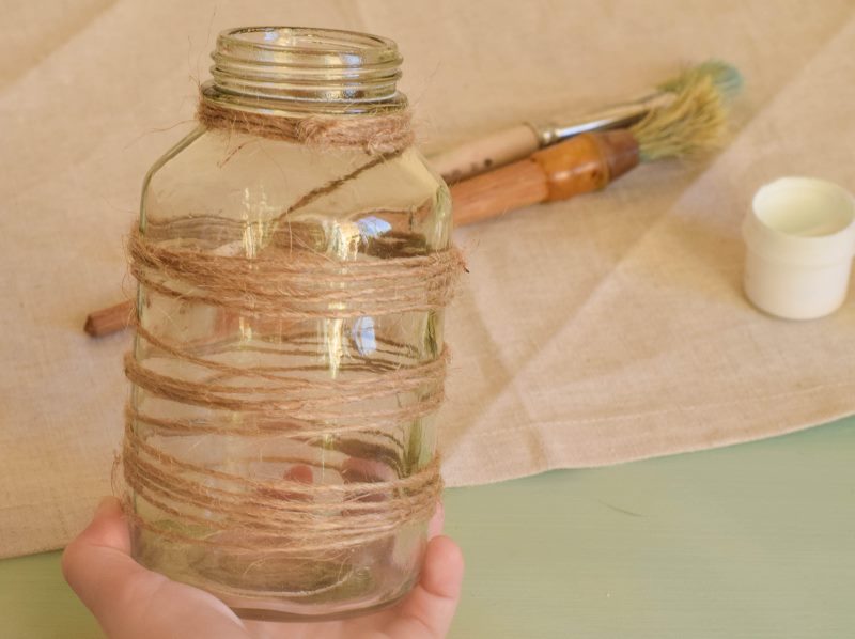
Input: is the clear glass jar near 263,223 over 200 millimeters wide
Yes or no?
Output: no
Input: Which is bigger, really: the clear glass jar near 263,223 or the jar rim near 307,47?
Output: clear glass jar
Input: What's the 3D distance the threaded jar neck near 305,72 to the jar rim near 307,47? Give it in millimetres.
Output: 16
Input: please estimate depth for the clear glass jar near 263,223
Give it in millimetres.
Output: 550
